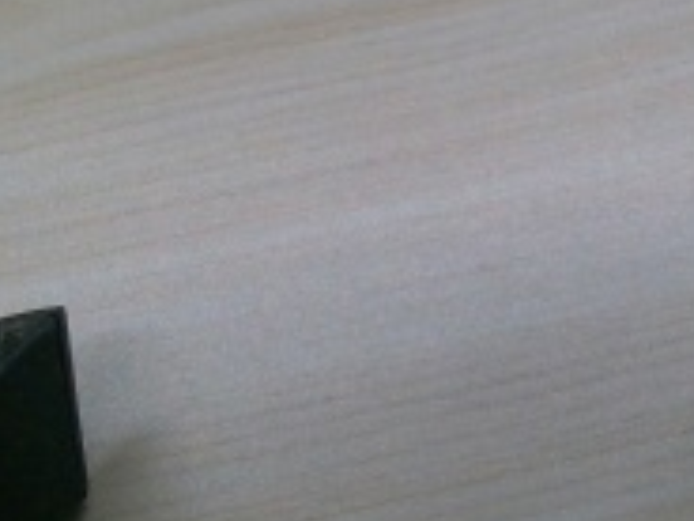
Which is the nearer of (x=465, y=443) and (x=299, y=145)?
(x=465, y=443)

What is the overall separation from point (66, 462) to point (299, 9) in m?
0.084

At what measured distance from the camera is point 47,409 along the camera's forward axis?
0.268 feet

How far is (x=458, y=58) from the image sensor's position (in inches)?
5.15

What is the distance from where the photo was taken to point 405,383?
10.5cm

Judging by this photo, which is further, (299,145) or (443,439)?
(299,145)

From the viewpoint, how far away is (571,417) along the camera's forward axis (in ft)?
0.331

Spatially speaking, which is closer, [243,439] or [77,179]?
[243,439]

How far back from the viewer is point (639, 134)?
0.121 meters

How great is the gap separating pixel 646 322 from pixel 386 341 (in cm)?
3.5

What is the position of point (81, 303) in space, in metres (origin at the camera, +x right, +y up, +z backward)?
(-0.036, -0.006, -0.113)

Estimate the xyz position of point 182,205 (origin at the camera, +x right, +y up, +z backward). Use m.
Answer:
(-0.023, 0.008, -0.120)

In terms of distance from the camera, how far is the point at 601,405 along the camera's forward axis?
0.101 meters

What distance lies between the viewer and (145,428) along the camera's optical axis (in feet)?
0.341

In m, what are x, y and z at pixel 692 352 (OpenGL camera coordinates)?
(0.045, -0.012, -0.104)

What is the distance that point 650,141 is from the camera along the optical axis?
0.121 metres

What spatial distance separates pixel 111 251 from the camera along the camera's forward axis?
0.384 feet

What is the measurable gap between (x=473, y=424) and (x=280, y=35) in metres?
0.071

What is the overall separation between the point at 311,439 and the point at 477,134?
0.172 feet
